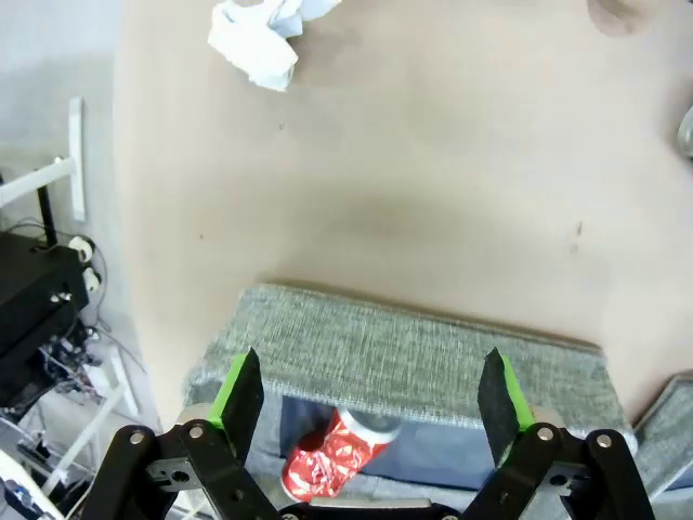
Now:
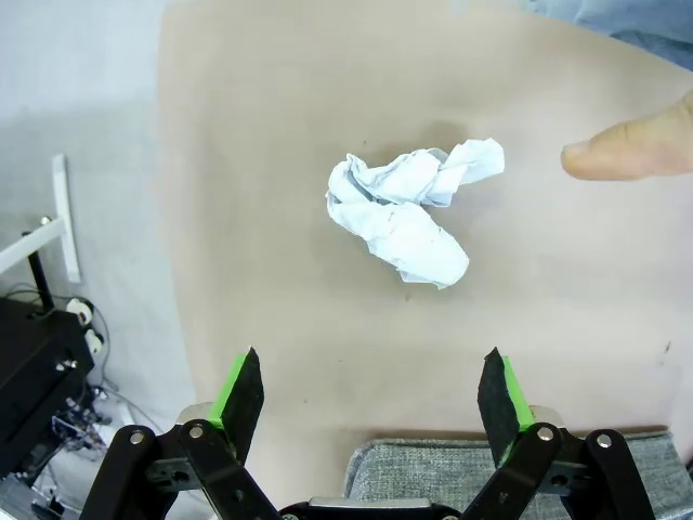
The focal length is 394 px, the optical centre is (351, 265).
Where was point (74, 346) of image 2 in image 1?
[71, 281]
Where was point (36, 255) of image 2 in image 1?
[44, 191]
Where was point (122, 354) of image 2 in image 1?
[118, 295]
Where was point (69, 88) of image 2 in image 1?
[92, 36]
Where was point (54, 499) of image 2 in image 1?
[41, 444]
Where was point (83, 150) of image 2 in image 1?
[99, 93]
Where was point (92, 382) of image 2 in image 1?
[86, 322]
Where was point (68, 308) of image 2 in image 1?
[71, 244]
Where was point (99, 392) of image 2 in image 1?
[92, 333]
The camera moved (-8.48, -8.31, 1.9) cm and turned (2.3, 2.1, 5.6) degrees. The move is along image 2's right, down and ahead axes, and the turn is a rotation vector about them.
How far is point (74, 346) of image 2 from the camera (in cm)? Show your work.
In image 1: (71, 281)
Lens distortion: too large to triangulate
Estimated depth ≈ 119.1 cm
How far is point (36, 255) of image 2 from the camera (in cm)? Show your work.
In image 1: (44, 191)
Lens distortion: too large to triangulate
Estimated depth ≈ 116.8 cm
